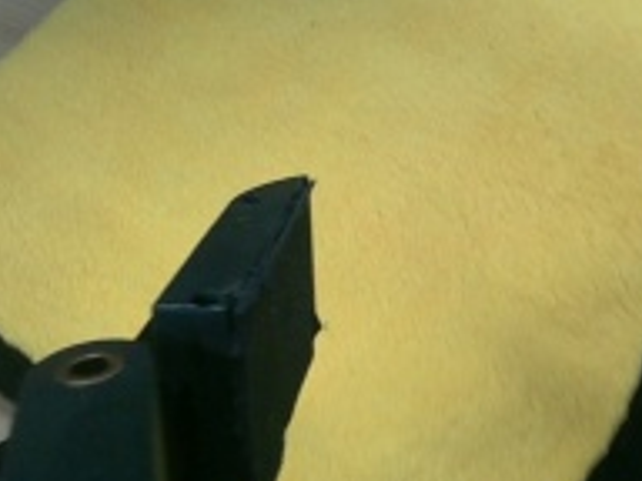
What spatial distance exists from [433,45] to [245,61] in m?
0.058

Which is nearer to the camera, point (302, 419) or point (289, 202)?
point (289, 202)

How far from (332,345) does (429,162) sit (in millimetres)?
54

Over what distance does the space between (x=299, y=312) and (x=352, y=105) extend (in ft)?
0.416

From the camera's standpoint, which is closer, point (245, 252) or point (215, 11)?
point (245, 252)

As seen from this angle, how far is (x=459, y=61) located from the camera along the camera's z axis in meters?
0.202

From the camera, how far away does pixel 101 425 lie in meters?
0.062

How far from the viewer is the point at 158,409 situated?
66 millimetres

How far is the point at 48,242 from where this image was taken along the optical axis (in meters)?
0.198

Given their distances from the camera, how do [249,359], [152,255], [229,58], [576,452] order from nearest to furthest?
[249,359] → [576,452] → [152,255] → [229,58]

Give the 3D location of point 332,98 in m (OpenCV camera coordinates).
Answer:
(0.004, -0.041, 0.210)

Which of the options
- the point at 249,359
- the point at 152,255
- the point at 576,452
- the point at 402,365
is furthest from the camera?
the point at 152,255

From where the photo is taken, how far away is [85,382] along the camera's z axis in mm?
68

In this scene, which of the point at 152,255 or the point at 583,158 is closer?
the point at 583,158

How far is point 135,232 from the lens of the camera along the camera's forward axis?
0.201 meters

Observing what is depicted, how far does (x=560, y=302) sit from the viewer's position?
16.1 centimetres

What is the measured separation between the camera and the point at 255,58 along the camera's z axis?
0.226 meters

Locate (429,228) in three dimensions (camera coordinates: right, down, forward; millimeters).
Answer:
(27, -3, 180)

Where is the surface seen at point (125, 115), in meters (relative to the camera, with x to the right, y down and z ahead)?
(-0.056, -0.037, 0.223)

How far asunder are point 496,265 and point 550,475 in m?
0.049

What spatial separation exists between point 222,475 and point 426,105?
14.4cm

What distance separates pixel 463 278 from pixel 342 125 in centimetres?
5.9

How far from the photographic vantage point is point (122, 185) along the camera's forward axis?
21.1 centimetres
